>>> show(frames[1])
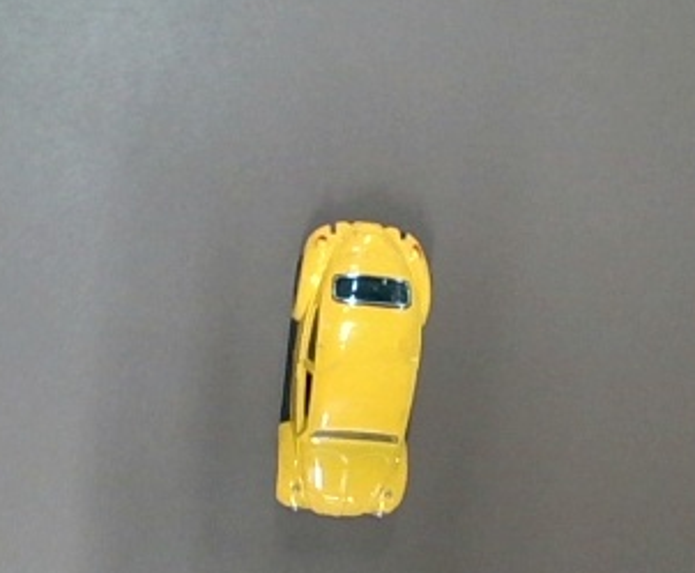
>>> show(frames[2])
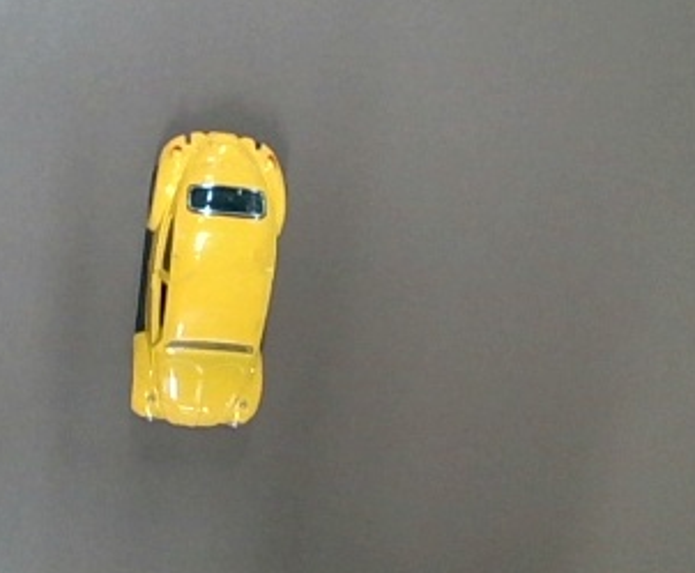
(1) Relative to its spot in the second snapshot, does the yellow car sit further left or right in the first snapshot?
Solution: Right.
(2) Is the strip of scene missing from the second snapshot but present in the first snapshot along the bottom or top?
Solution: Top.
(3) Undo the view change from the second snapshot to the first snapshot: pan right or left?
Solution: Right.
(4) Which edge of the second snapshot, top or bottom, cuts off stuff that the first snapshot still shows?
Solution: Top.
